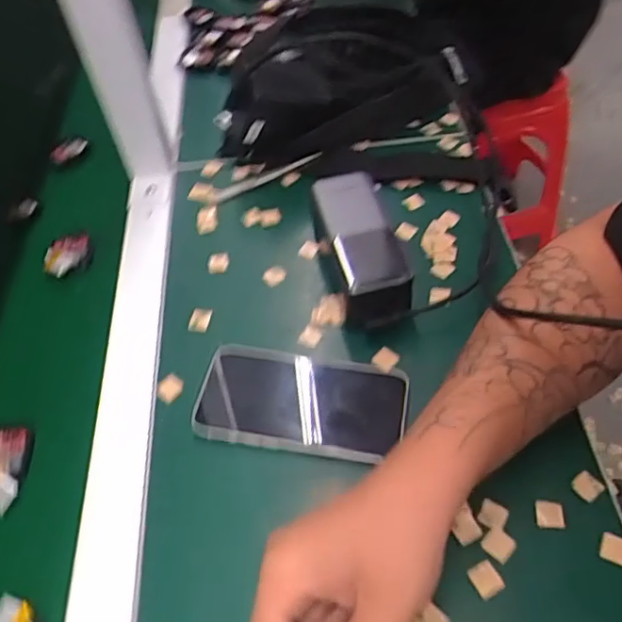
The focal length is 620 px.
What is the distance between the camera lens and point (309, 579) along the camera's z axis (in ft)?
0.957

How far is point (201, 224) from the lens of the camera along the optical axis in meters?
0.576

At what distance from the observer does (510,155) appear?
1.594 metres

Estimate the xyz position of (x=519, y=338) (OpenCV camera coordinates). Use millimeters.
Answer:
(125, 17, 372)

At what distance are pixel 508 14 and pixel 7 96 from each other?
92.3 centimetres

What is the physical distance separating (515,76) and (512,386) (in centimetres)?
113.2

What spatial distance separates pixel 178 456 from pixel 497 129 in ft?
3.397

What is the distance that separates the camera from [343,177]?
1.694 feet

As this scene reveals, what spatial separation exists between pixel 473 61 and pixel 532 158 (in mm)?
472

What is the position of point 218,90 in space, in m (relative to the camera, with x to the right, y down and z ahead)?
(-0.113, -0.268, 0.755)

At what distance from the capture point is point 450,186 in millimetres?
581

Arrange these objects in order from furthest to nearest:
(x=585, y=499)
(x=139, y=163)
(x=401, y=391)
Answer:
(x=139, y=163)
(x=401, y=391)
(x=585, y=499)

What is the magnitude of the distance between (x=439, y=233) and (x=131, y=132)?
1.019ft

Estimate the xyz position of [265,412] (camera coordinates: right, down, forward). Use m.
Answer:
(-0.032, 0.071, 0.434)

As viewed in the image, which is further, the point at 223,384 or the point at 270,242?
the point at 270,242

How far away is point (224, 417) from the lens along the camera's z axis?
42.9cm

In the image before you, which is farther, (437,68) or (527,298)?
(437,68)

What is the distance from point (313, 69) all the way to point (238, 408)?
348 millimetres

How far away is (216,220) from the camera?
0.577 metres

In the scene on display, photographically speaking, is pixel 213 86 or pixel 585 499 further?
pixel 213 86

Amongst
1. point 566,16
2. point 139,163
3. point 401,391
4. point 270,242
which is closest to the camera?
point 401,391

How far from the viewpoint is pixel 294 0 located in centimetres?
82.1

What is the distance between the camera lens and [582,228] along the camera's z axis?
16.84 inches
